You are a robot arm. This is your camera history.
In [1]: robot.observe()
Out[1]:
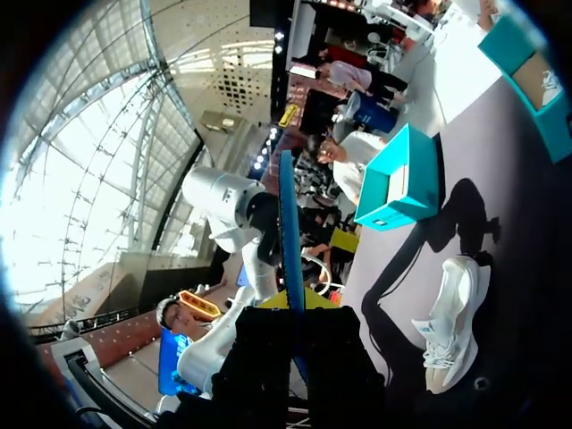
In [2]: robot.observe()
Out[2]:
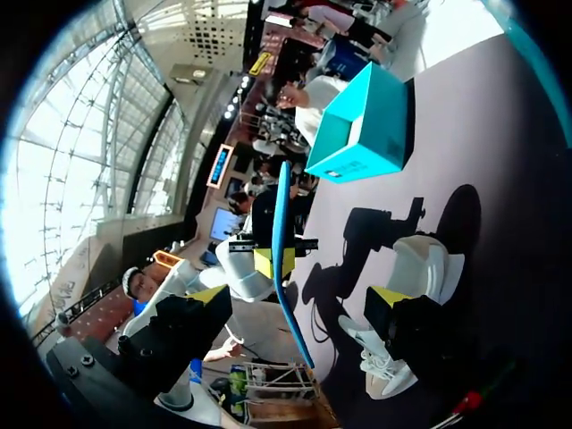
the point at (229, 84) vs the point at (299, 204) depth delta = 3179 mm
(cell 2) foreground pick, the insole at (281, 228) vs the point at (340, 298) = the insole at (281, 228)
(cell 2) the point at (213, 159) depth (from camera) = 6324 mm
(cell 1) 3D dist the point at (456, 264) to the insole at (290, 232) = 329 mm
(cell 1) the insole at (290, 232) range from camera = 91 mm
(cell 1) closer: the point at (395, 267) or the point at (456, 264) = the point at (456, 264)
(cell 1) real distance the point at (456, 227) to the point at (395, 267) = 283 mm
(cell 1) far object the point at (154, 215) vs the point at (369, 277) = the point at (154, 215)
